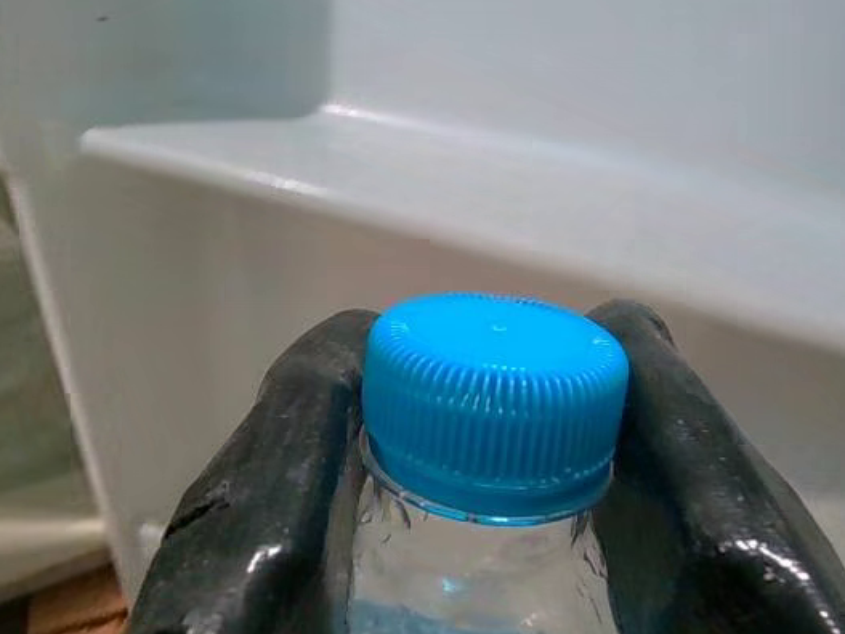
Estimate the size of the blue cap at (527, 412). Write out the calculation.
Actual size ≈ 2.8 cm
Opposite edges: (363, 389), (618, 426)
Apparent size = √((618 - 363)² + (426 - 389)²) = 258 px
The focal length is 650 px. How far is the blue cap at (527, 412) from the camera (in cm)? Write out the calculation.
Distance from the camera = focal length · actual size / apparent size = 650 · 2.8 / 258 = 7.1 cm
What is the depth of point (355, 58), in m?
0.256
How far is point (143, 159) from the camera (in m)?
0.243
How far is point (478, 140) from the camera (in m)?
0.243
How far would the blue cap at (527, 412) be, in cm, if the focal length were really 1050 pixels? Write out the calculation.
Distance from the camera = focal length · actual size / apparent size = 1050 · 2.8 / 258 = 11.4 cm
